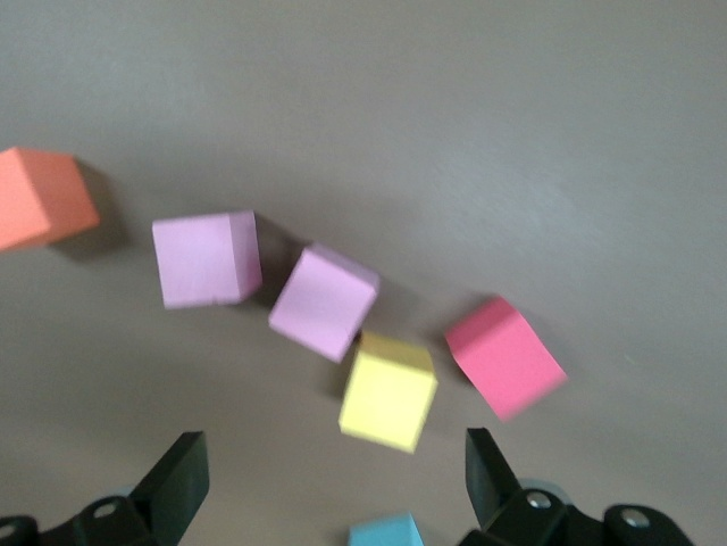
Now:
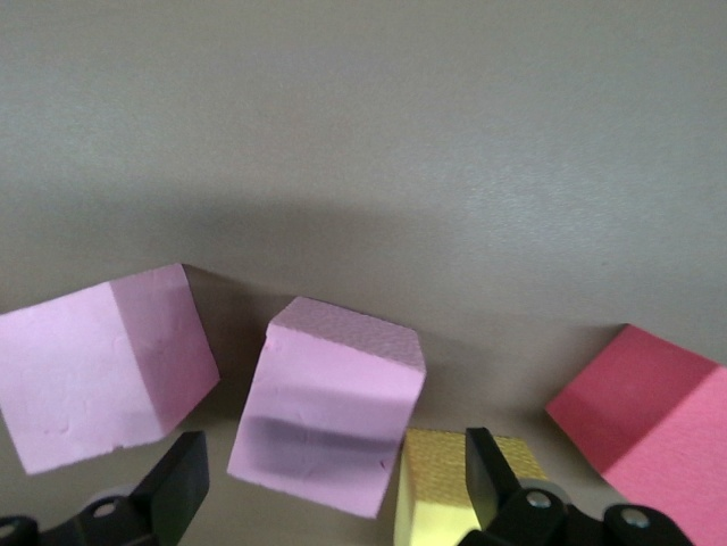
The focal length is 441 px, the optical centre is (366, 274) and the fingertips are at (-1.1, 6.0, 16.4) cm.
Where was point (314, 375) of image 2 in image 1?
[320, 280]
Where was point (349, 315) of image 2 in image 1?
[344, 257]
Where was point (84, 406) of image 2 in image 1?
[202, 276]
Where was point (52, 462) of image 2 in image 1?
[179, 299]
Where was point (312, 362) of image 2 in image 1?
[321, 274]
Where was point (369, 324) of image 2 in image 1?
[354, 263]
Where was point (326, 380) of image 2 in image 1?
[326, 284]
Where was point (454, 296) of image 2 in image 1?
[406, 259]
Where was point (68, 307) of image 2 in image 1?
[204, 223]
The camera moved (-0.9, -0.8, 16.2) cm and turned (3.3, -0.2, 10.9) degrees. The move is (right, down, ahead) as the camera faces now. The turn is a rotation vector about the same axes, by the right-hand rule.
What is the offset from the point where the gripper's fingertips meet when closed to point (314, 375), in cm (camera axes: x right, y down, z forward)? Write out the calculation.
In image 1: (320, 280)
Lens distortion: small
Without the rotation = (320, 280) rotated by (-3.3, 0.2, -10.9) degrees = (326, 314)
Shift in y = 314 - 375 = -61 px
Pixels from centre = 314 - 274 = 40 px
Depth = (focal length * move down - pixels from centre * move ahead) / shift = (441 * (-0.8) - 40 * 16.2) / (-61) = (-352.8 - 648) / (-61) = -1000.8 / (-61) = 16.4 cm
Right of the camera = (x - centre x) * depth / focal length = (314 - 366) * 16.4 / 441 = -1.9 cm
Down from the camera = (y - centre y) * depth / focal length = (375 - 274) * 16.4 / 441 = 3.8 cm
From the fingertips = (right, down, depth) - fingertips = (-1.9, 3.8, 16.4) - (-1.1, 6.0, 16.4) = (-0.8, -2.2, 0.0) cm
Between the fingers? no
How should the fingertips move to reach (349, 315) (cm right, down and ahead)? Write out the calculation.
In image 1: (344, 257)
Lens distortion: small
Without the rotation = (344, 257) rotated by (-3.3, 0.2, -10.9) degrees = (345, 287)
Shift in y = 287 - 315 = -28 px
Pixels from centre = 287 - 274 = 13 px
Depth = (focal length * move down - pixels from centre * move ahead) / shift = (441 * (-0.8) - 13 * 16.2) / (-28) = (-352.8 - 210.6) / (-28) = -563.4 / (-28) = 20.1 cm
Right of the camera = (x - centre x) * depth / focal length = (349 - 366) * 20.1 / 441 = -0.8 cm
Down from the camera = (y - centre y) * depth / focal length = (315 - 274) * 20.1 / 441 = 1.9 cm
From the fingertips = (right, down, depth) - fingertips = (-0.8, 1.9, 20.1) - (-1.1, 6.0, 16.4) = (0.3, -4.1, 3.7) cm
Between the fingers? no
